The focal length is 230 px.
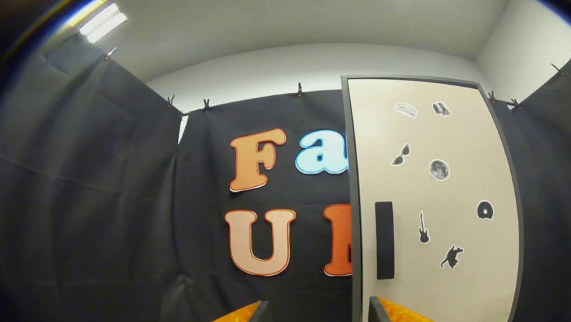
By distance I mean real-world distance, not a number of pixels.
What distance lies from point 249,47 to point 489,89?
93.29 inches

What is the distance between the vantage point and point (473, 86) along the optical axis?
0.452 metres

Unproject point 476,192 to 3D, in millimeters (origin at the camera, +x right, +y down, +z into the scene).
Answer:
(403, 57, 342)

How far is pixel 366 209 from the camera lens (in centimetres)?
38.7

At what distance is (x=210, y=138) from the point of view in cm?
116.9

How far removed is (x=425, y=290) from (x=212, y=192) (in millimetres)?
979

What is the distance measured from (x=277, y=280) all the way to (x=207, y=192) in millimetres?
569

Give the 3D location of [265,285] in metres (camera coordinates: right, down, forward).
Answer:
(-0.101, 0.569, 0.785)

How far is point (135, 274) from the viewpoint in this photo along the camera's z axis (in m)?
0.637

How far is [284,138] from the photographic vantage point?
107.6cm

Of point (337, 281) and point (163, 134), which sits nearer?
point (337, 281)

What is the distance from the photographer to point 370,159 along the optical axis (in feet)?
1.409

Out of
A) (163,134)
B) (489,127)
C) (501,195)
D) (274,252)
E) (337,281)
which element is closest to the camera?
(501,195)

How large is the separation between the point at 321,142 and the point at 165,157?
2.588 feet

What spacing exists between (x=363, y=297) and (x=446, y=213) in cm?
25.3

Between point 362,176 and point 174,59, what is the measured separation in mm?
2781

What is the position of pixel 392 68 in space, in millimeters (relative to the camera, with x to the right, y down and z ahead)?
(895, -982, 1688)

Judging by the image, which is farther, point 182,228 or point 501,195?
point 182,228

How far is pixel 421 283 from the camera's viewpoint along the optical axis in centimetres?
30.1

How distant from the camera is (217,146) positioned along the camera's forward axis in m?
1.136

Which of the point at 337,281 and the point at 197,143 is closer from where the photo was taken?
the point at 337,281

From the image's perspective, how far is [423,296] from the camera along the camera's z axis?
0.944ft

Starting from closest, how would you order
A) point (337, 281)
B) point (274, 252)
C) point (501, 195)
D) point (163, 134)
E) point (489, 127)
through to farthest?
point (501, 195), point (489, 127), point (337, 281), point (274, 252), point (163, 134)
